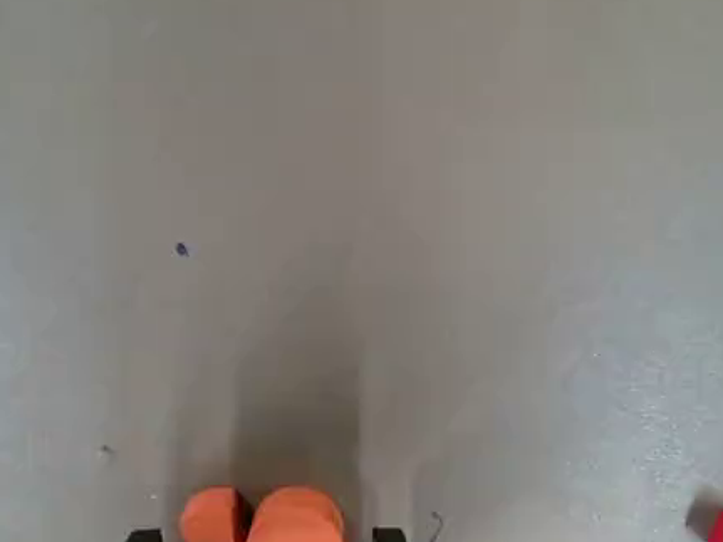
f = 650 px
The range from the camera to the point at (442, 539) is 16.5 cm.
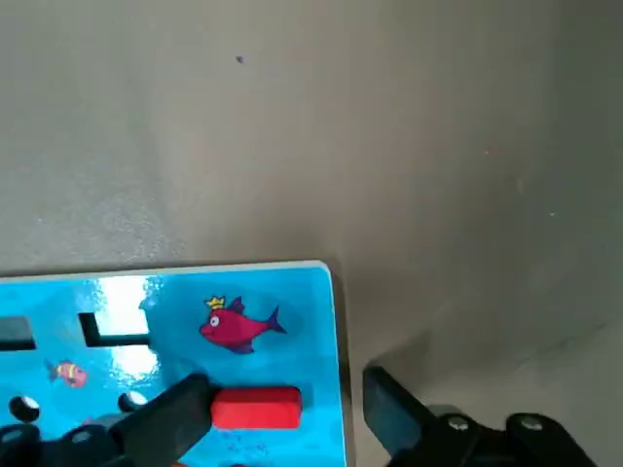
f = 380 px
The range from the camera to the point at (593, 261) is 12.6 cm.
